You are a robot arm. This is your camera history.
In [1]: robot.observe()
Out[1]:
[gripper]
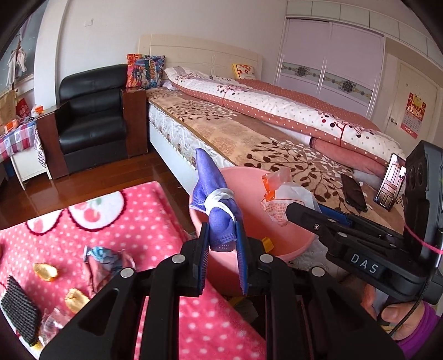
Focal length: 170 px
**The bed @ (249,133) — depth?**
about 588 millimeters

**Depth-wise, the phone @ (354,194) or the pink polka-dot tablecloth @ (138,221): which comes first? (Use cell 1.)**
the pink polka-dot tablecloth

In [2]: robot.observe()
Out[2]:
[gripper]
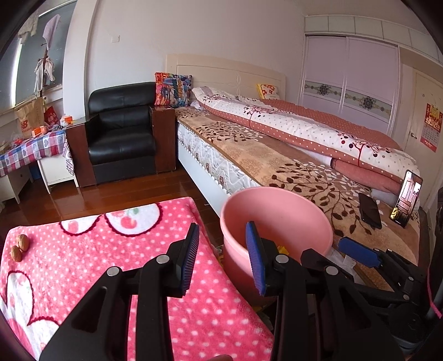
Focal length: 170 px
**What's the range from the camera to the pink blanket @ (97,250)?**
about 224 millimeters

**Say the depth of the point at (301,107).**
about 1692 millimeters

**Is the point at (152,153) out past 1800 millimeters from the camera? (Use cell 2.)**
nope

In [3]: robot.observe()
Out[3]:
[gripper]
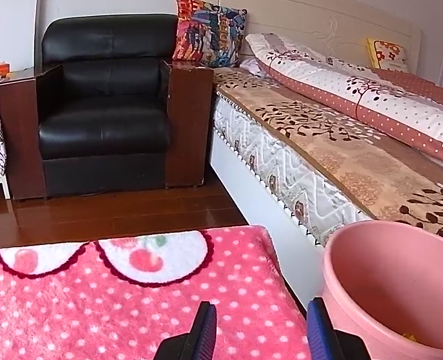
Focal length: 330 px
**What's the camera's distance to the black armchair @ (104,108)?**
about 1349 millimeters

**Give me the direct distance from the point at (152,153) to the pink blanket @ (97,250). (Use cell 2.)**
about 1147 millimeters

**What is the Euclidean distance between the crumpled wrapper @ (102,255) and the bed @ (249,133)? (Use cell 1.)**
about 562 millimeters

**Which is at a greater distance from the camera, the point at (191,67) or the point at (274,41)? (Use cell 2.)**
the point at (274,41)

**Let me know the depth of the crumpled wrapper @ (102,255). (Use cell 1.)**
about 153 millimeters

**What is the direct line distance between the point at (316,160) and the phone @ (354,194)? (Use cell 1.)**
about 167 millimeters

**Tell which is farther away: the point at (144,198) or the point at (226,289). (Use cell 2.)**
the point at (144,198)

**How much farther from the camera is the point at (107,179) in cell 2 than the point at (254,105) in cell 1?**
481 millimeters

